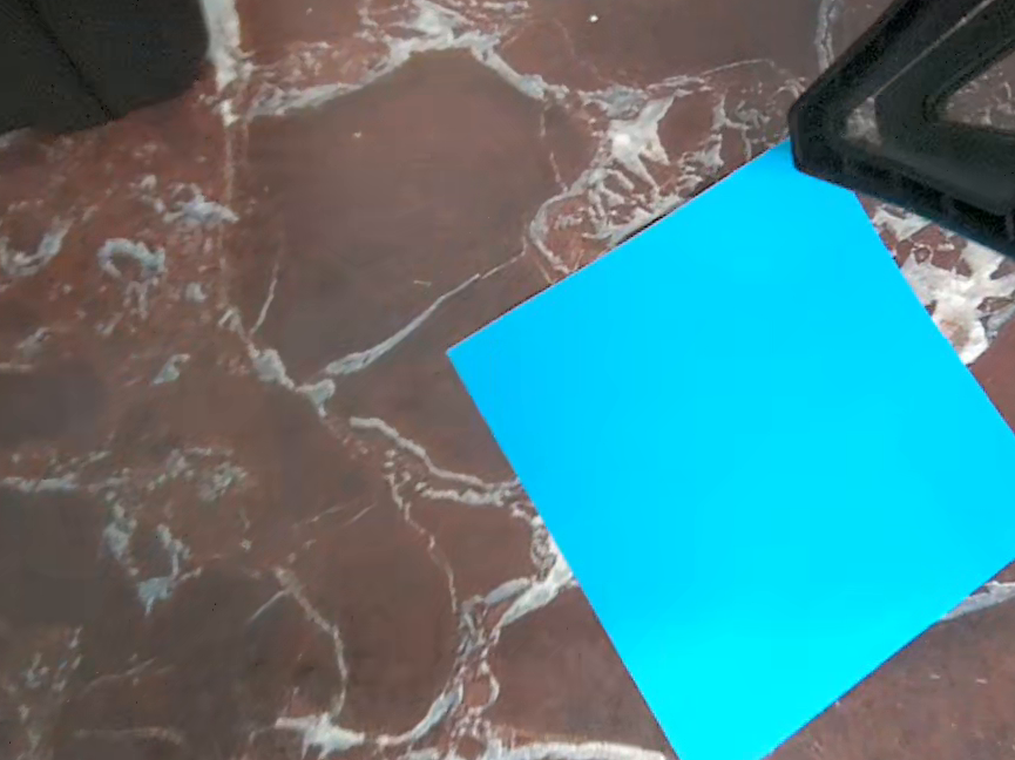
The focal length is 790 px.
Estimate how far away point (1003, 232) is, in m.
0.143
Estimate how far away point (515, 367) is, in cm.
20.5
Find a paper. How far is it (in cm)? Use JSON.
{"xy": [776, 470], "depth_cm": 20.5}
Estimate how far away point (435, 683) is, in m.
0.186
